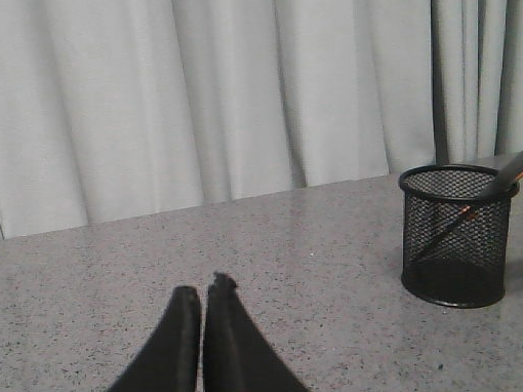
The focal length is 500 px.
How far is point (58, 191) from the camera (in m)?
0.640
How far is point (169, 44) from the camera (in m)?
0.618
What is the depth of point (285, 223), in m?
0.614
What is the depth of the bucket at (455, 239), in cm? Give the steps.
Physical span ~ 12.1 cm
Opposite edges: (458, 165), (458, 307)
Apparent span = 307 - 165 = 142 px
Distance from the camera = focal length * physical span / apparent span = 500 * 12.1 / 142 = 42.6 cm
